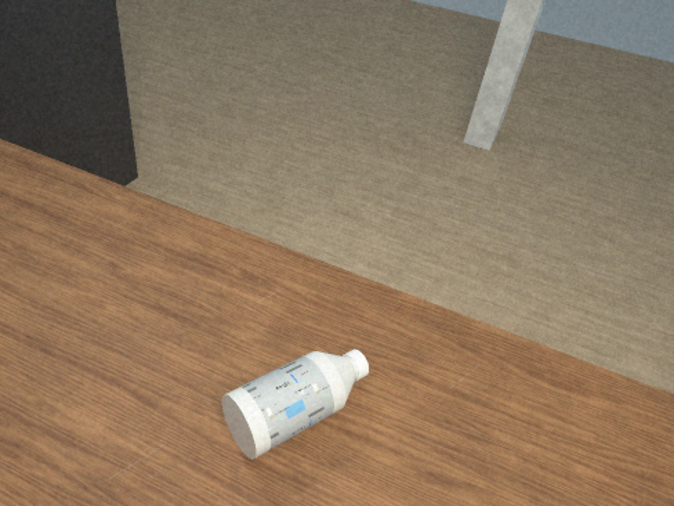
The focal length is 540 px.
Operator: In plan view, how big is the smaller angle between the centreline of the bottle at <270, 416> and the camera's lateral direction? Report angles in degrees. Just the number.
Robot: 37
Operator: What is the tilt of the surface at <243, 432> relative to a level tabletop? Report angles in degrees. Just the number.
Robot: 89
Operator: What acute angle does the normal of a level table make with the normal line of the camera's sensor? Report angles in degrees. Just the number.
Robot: 51
